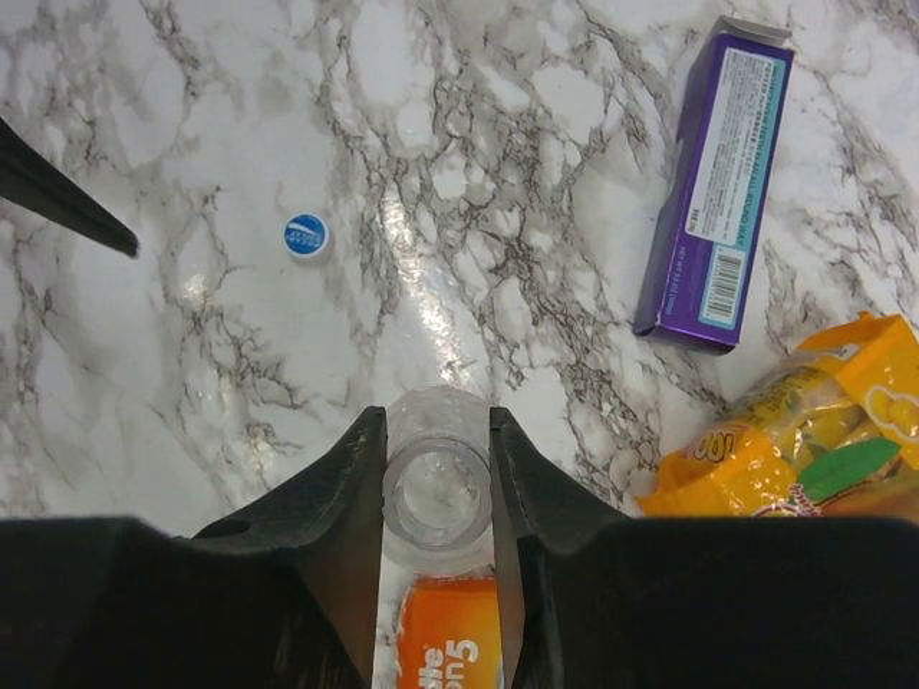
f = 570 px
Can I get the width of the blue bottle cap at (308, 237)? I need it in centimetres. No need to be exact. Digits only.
3

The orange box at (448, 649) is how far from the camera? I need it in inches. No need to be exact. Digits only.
12

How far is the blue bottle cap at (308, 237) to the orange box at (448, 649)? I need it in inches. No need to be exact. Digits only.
10

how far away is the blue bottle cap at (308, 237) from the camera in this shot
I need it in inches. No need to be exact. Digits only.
13

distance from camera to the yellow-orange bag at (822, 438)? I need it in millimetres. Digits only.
282

